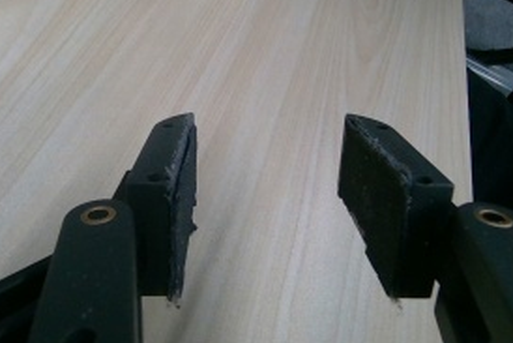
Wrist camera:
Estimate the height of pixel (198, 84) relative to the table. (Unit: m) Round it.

Pixel (198, 84) is 0.00m above the table.

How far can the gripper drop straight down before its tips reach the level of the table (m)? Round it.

The fingertips are 0.06m off the table.

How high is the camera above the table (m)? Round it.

The camera is 0.15m above the table.

